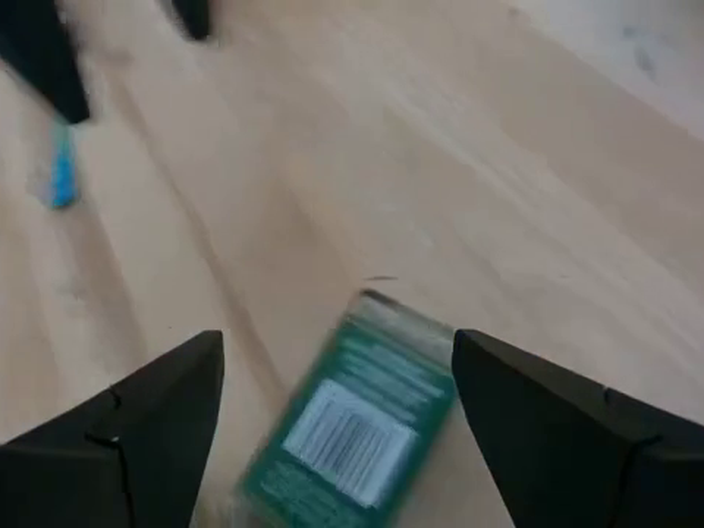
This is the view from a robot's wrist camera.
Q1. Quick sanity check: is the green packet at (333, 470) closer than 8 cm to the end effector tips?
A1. Yes.

